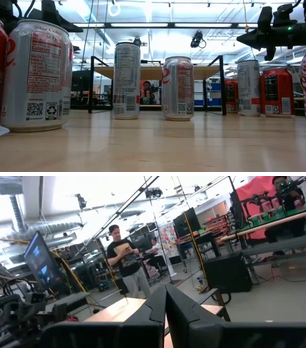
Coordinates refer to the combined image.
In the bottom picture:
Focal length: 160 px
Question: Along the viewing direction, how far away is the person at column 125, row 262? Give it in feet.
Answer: Roughly 7.3 ft

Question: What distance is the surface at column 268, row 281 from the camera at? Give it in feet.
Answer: Roughly 7.1 ft

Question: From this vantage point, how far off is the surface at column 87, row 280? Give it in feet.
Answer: Roughly 16.2 ft

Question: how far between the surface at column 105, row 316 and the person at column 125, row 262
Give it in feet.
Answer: Roughly 5.9 ft

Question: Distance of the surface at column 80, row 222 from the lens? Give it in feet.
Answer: Roughly 14.7 ft

